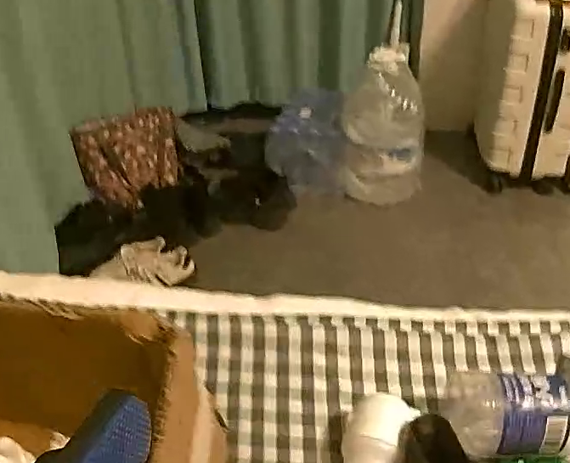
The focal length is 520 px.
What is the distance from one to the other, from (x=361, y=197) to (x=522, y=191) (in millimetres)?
535

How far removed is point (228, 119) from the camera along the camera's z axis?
2016 millimetres

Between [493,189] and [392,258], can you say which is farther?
[493,189]

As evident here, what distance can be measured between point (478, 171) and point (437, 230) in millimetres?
376

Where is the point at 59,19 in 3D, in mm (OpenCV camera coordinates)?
(-607, -551, 1208)

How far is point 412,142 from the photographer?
142.1 centimetres

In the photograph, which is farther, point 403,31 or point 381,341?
point 403,31

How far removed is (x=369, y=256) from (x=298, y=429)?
1.04m

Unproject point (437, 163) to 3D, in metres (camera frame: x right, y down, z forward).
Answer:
(0.509, -0.231, 1.696)

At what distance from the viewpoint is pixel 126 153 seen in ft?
4.98

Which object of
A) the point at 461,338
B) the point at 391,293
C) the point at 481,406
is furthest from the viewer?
the point at 391,293

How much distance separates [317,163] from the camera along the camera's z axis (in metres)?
1.51

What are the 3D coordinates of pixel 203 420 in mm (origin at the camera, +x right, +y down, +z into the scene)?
(-43, 95, 252)

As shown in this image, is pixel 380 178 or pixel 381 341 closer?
pixel 381 341

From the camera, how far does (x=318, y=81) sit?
194.1 centimetres

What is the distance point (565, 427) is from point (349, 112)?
1.23 meters

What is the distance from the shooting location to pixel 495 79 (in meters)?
1.44

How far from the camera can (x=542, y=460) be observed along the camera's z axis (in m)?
0.28

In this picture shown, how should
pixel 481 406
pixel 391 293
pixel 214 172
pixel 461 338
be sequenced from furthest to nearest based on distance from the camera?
pixel 214 172, pixel 391 293, pixel 461 338, pixel 481 406

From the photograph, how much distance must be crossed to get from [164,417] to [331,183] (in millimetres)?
1362

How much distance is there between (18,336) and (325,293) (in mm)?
1021

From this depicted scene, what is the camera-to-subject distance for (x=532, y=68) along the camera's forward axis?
129.1cm

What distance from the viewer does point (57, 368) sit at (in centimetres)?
28.4
